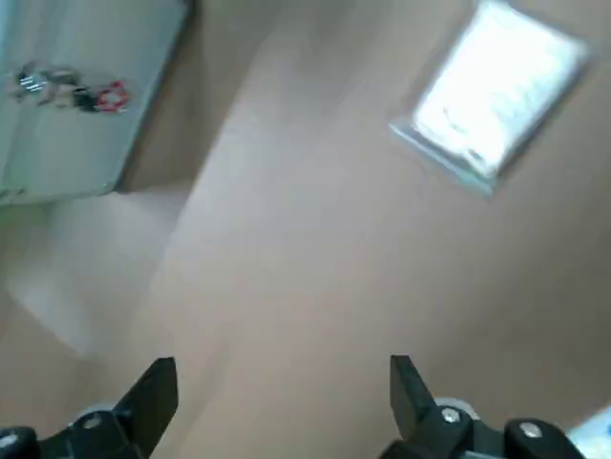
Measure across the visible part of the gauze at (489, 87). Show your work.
True size ≈ 8.6 cm
Opposite edges: (447, 57), (541, 124)
Size in pixels = √((541 − 447)² + (124 − 57)²) = 115 px
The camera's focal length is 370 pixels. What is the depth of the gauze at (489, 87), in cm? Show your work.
Depth = focal length × true size ÷ size in pixels = 370 × 8.6 ÷ 115 = 27.7 cm
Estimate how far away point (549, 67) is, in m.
0.254
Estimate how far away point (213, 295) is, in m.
0.417
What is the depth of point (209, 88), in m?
0.367
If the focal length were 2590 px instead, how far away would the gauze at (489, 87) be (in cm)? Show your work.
Depth = focal length × true size ÷ size in pixels = 2590 × 8.6 ÷ 115 = 193.7 cm
